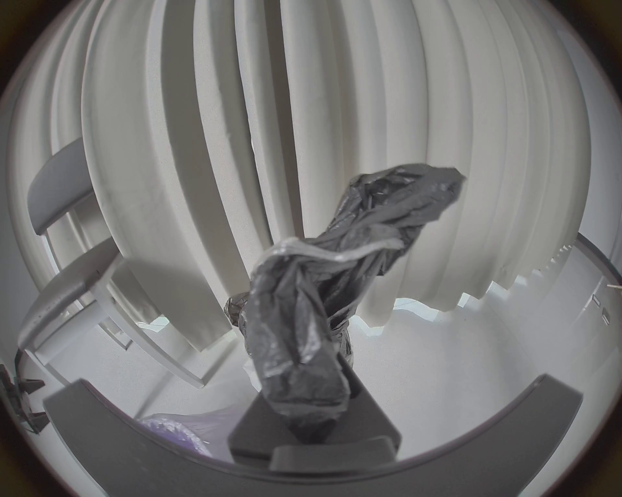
- At what distance from the camera does the surface at (x=455, y=323) appear (cm)?
- 44.8 cm
- How much distance separates the camera from the surface at (x=368, y=318) (cm)?
- 47.0 cm
- Can you tell if the surface at (x=270, y=119) is more than 10 cm away from the camera? (Y/N)
- Y
- I want the one farther from the camera, the surface at (x=236, y=158) or the surface at (x=413, y=270).
- The surface at (x=413, y=270)
- does the surface at (x=409, y=308) exceed 90 cm in distance from the camera
(Y/N)
- N
- How much distance lies between the surface at (x=236, y=158) and the surface at (x=413, y=270), point to point (cm)?
- 51.8 cm
